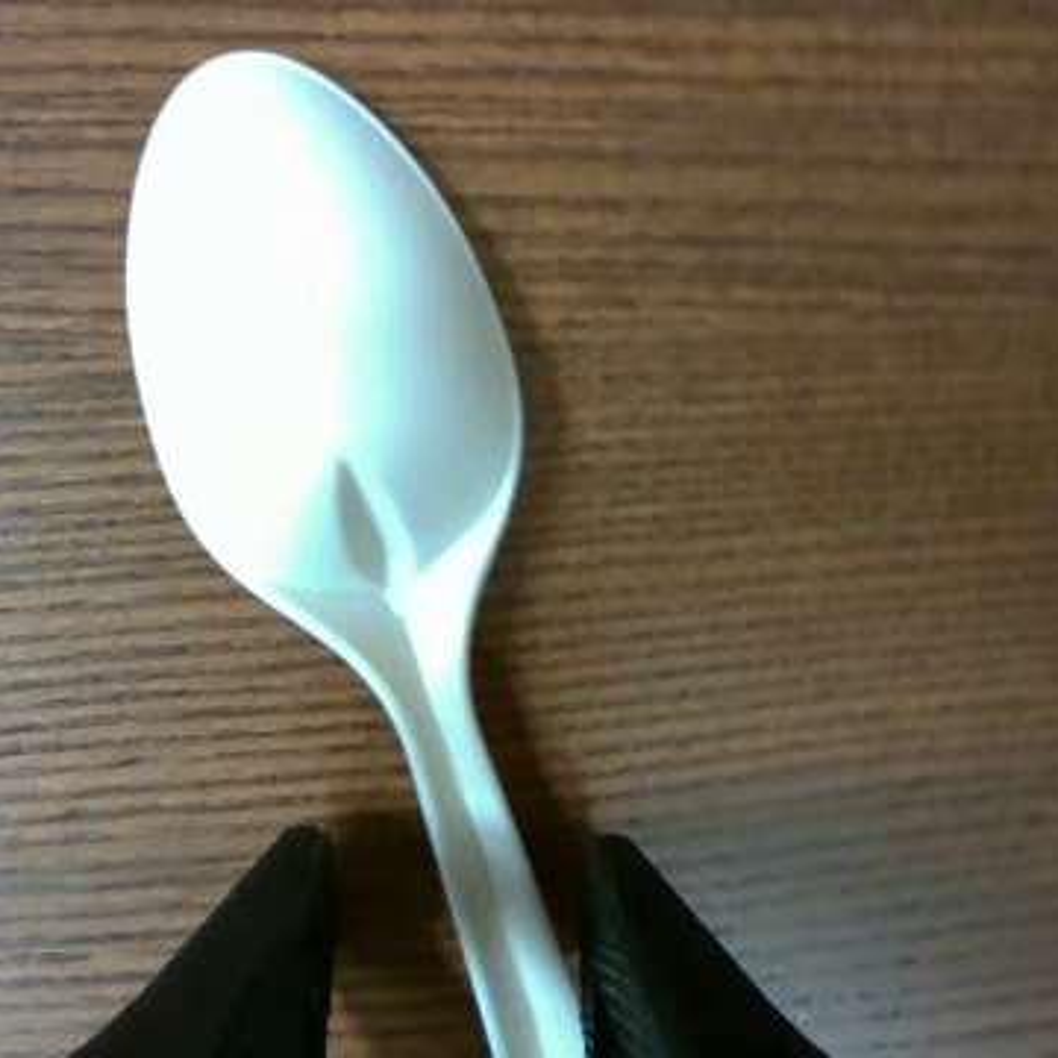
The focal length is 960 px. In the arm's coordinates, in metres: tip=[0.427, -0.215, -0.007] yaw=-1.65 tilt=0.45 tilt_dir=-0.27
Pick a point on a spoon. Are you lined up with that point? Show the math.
Spoon: at (324, 365)
Going straight down, the gripper lands at: (453, 875)
Offset right in the picture ≈ -0.013 m
Offset up in the picture ≈ 0.050 m
Picture right, in the arm's axes = (cos(yaw), sin(yaw)) = (cos(-1.65), sin(-1.65)) = (-0.079, -0.997)
Picture up, in the arm's axes = (-sin(yaw), cos(yaw)) = (0.997, -0.079)
Move = offset right × picture right + offset up × picture up = -0.013 × (-0.079, -0.997) + 0.050 × (0.997, -0.079) = (0.051, 0.009) m
Goal = tip + move = (0.427, -0.215) + (0.051, 0.009) = (0.478, -0.206) m
Distance to move = √(0.051² + 0.009²) = 0.052 m
Lined up (within 0.02 m)? 0.052 ≥ 0.02, so no
